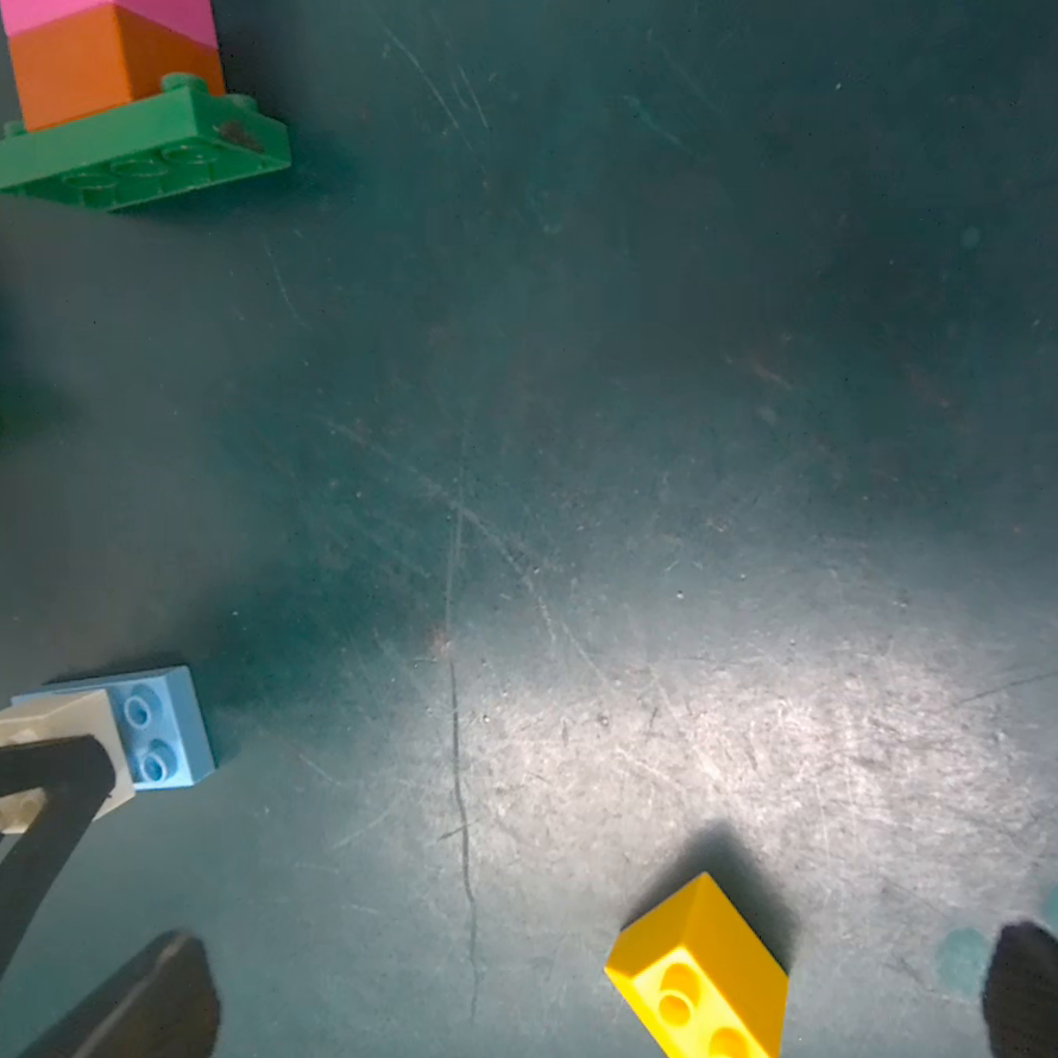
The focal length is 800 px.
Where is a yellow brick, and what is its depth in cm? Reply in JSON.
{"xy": [696, 974], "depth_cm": 17.4}
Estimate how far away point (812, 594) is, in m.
0.181
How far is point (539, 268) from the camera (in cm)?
18.7
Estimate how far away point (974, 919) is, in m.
0.182
